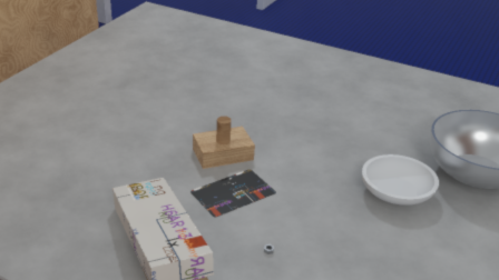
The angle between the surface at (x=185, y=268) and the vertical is 9°.
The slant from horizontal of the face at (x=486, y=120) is 81°.
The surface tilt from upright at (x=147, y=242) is 81°.
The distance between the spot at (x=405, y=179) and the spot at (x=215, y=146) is 0.228 metres.
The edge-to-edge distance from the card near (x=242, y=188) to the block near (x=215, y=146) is 0.017 metres.
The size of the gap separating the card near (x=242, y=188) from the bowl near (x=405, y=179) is 0.099 metres.
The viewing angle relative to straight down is 57°.
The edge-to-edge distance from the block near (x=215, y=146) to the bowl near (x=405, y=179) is 0.129 metres.
